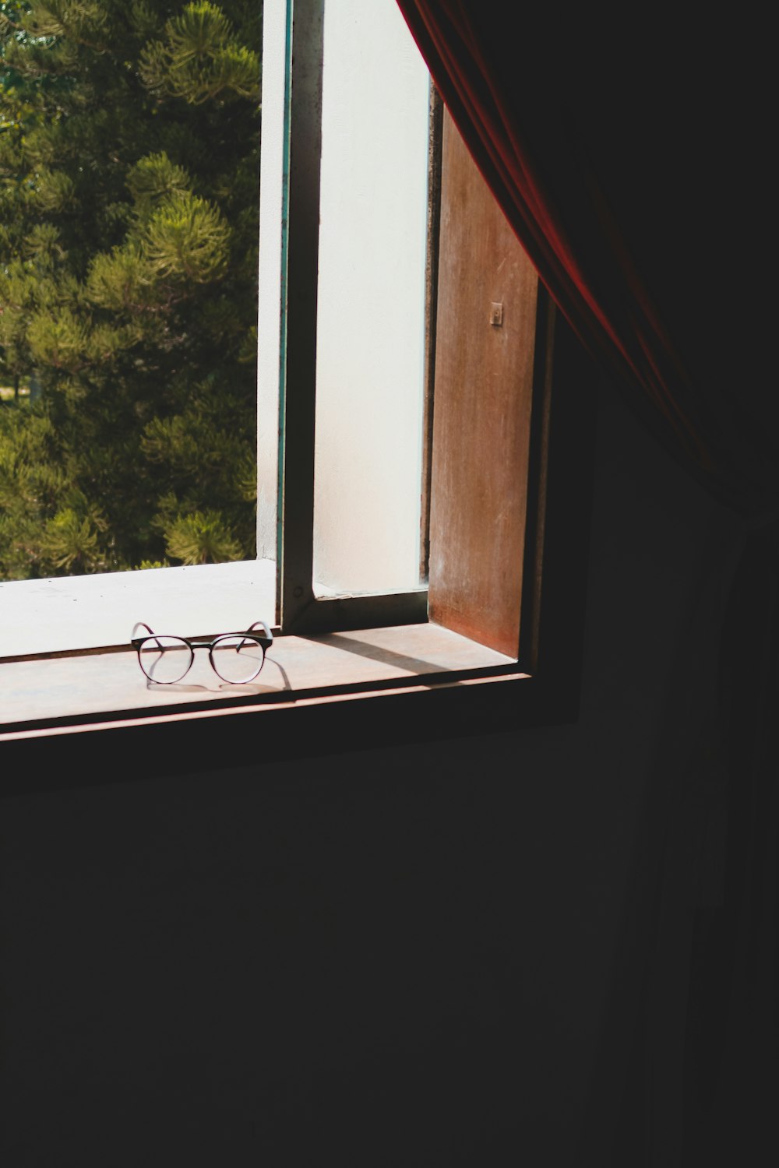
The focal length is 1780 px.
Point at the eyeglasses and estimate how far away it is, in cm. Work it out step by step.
Location: (221, 654)
Edges: (138, 656), (269, 647)
Apparent span = √((269 - 138)² + (656 - 647)²) = 131 px
Actual span ≈ 13.4 cm
Depth = focal length · actual span / apparent span = 1780 · 13.4 / 131 = 182.1 cm
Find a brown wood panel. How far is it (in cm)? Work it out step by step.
Location: (481, 409)
Edges: (449, 119), (491, 647)
Apparent span = √((491 - 449)² + (647 - 119)²) = 530 px
Actual span ≈ 56.1 cm
Depth = focal length · actual span / apparent span = 1780 · 56.1 / 530 = 188.4 cm
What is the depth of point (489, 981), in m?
1.93
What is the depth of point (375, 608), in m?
1.95
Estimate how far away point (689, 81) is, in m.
1.73
